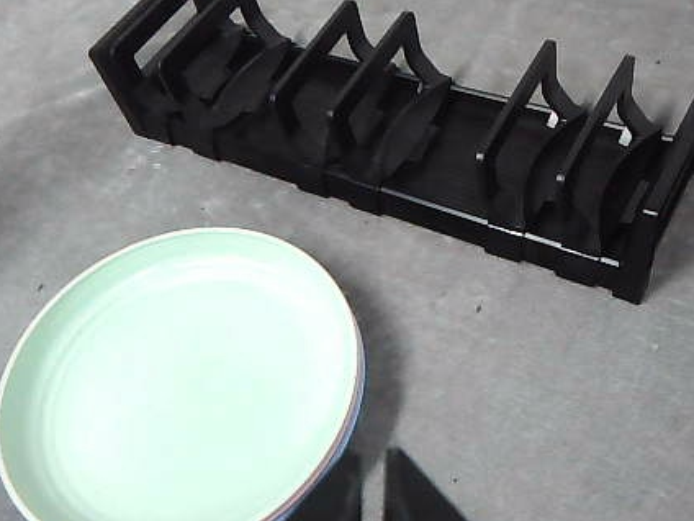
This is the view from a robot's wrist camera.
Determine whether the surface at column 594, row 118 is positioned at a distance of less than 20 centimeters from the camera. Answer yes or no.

No.

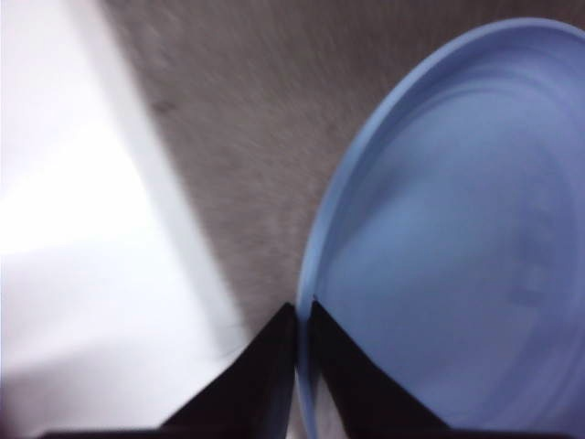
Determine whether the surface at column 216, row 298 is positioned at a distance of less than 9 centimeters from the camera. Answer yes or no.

No.

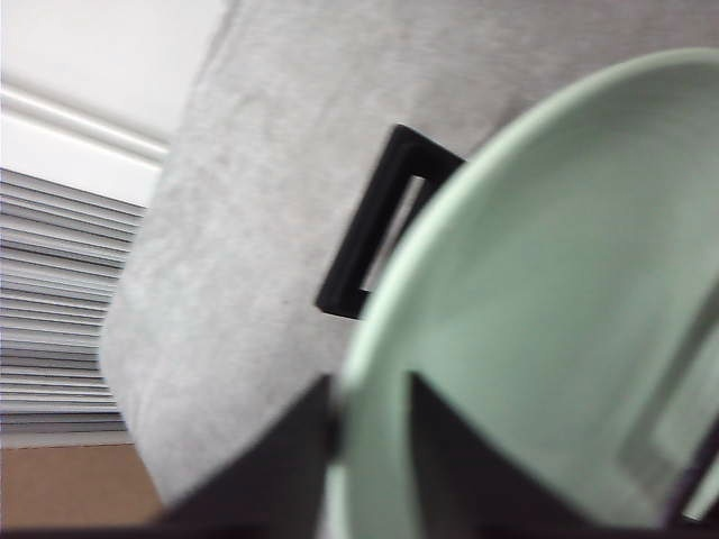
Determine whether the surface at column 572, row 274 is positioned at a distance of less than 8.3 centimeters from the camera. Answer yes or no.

No.

